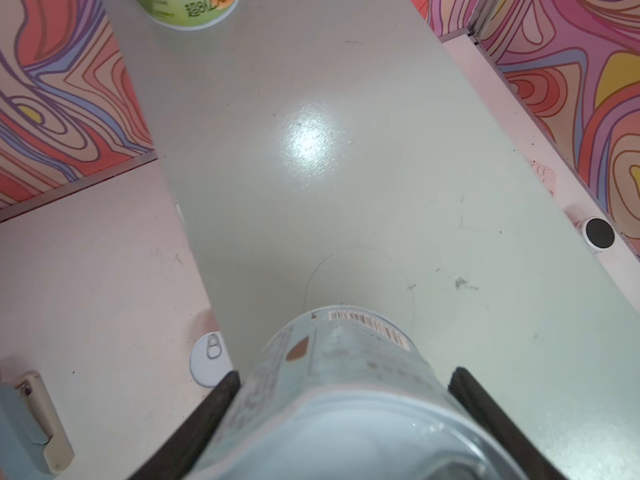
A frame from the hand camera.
nearer to lens (the point at column 272, row 19 / the point at column 219, row 290)	point at column 219, row 290
depth to the point at column 563, row 317 (metres)	0.14
distance the point at column 403, row 24 to the point at column 272, row 19 (metres)	0.10
distance camera to the point at column 517, row 173 (metres)	0.16
